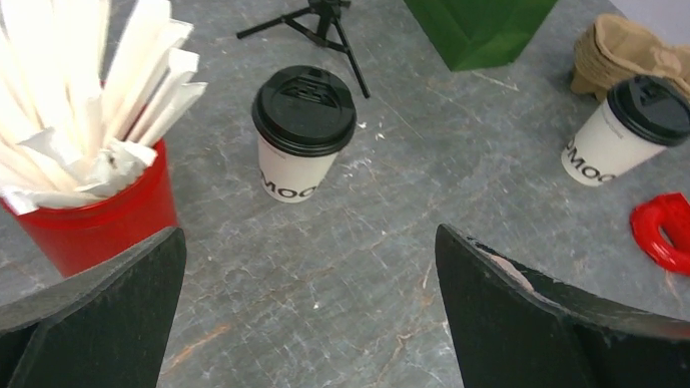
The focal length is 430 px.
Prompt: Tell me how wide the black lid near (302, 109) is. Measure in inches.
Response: 3.4 inches

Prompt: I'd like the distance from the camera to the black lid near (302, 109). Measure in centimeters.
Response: 36.1 centimeters

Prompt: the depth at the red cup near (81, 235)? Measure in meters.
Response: 0.268 meters

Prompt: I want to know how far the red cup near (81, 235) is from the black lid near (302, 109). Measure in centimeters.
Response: 18.9 centimeters

